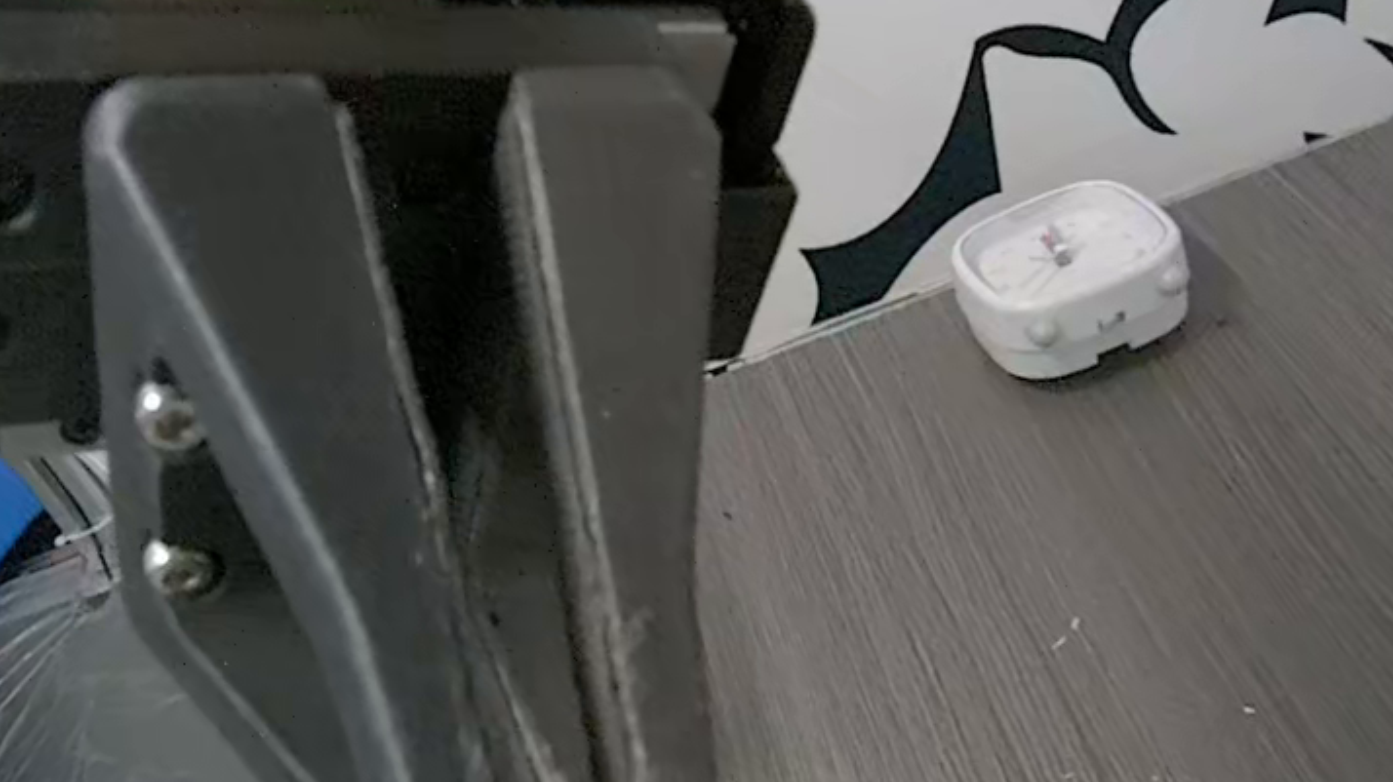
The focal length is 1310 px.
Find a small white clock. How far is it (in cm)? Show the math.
Position in the image: (1072, 275)
Endpoints: (965, 321), (1178, 233)
Apparent size = √((1178 − 965)² + (321 − 233)²) = 230 px
Actual size ≈ 9.8 cm
Depth = focal length × actual size / apparent size = 1310 × 9.8 / 230 = 55.8 cm
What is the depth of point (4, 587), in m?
0.773
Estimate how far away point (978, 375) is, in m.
0.625
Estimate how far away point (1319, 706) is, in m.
0.457
